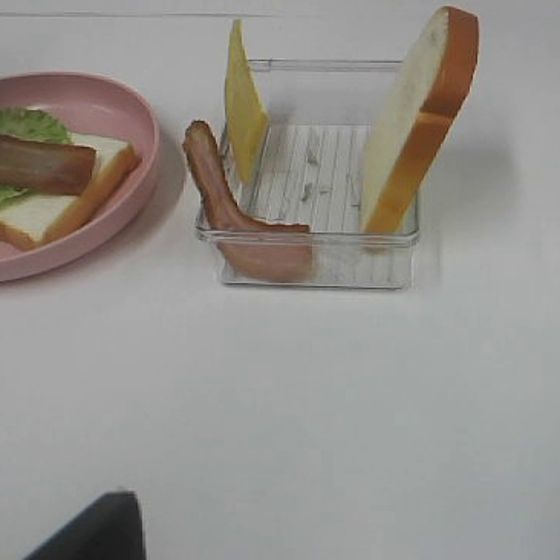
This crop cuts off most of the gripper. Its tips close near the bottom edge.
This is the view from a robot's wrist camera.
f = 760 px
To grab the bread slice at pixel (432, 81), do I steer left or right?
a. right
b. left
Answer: a.
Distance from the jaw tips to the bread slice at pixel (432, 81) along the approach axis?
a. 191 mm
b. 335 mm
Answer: b.
